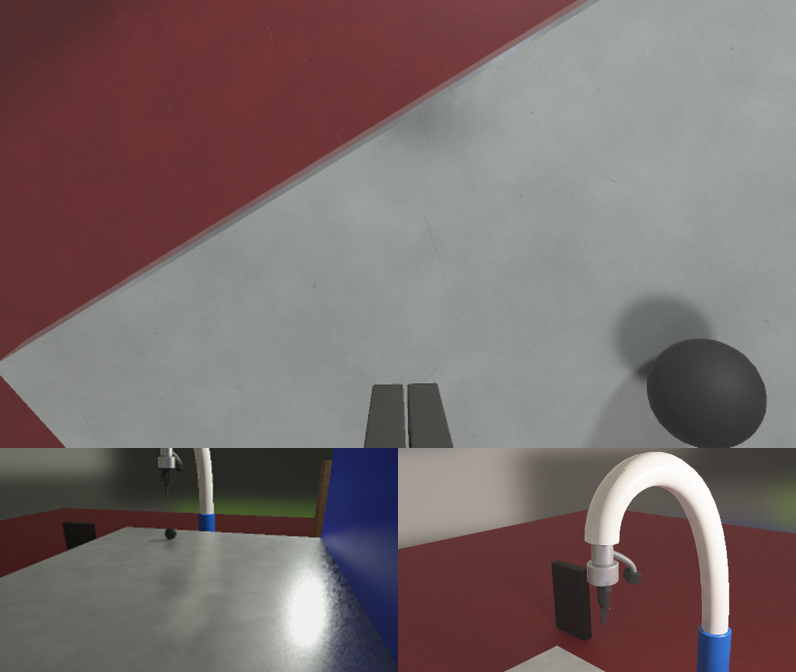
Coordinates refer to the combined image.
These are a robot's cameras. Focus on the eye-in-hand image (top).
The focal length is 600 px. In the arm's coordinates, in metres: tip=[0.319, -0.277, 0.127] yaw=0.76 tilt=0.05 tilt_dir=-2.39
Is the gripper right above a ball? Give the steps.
Ball: at (706, 393)
Where the gripper would land: (413, 188)
Offset right in the picture ≈ 0.111 m
Offset up in the picture ≈ -0.071 m
Picture right, in the arm's axes = (cos(yaw), sin(yaw)) = (cos(0.76), sin(0.76)) = (0.725, 0.689)
Picture up, in the arm's axes = (-sin(yaw), cos(yaw)) = (-0.689, 0.725)
Move = offset right × picture right + offset up × picture up = 0.111 × (0.725, 0.689) + (-0.071) × (-0.689, 0.725) = (0.129, 0.025) m
Target = tip + move = (0.319, -0.277) + (0.129, 0.025) = (0.448, -0.252) m
Length of the move = √(0.129² + 0.025²) = 0.131 m
Lined up (within 0.02 m)? 0.131 ≥ 0.02, so no
